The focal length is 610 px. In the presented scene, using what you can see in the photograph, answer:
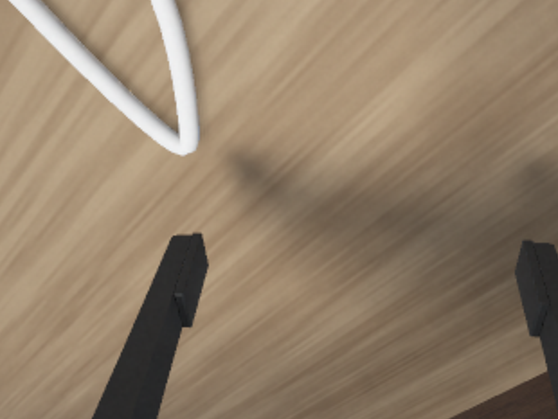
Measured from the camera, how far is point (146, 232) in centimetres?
21.0

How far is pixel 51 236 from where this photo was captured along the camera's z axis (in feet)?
0.710

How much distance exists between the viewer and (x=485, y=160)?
17.3cm

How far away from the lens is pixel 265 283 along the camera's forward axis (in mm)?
223

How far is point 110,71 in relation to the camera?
16.6 centimetres

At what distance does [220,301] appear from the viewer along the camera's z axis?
0.765 ft

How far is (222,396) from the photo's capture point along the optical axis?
283 mm

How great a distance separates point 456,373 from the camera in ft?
0.831

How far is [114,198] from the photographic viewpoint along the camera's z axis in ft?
0.657
